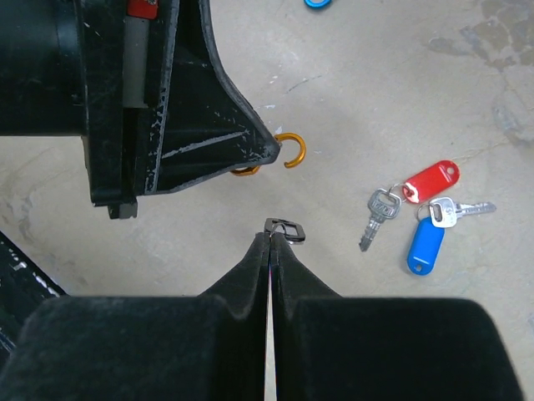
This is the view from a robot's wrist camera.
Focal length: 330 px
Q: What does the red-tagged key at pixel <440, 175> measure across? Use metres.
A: 0.022 m.
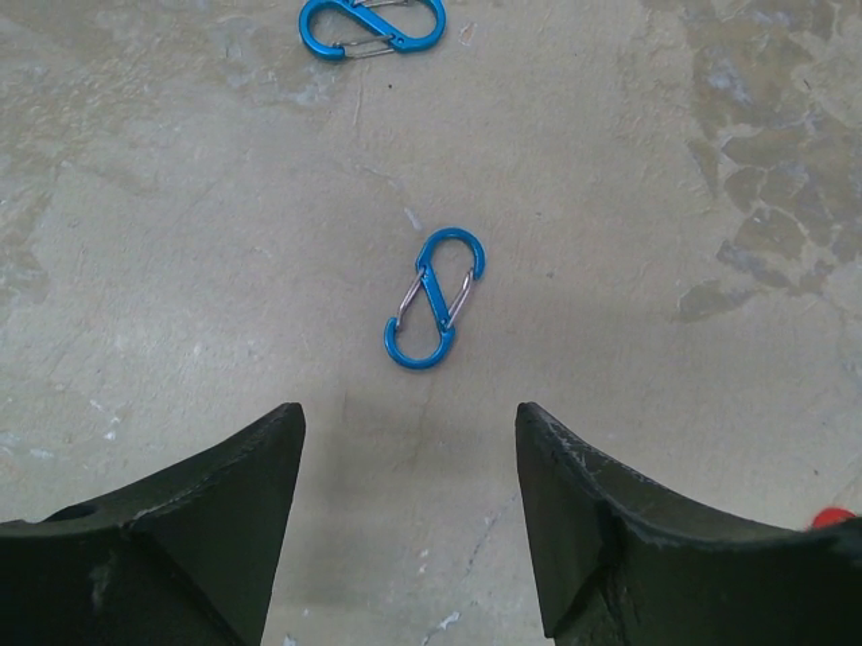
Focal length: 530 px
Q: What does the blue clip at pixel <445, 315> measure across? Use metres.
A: 0.019 m.
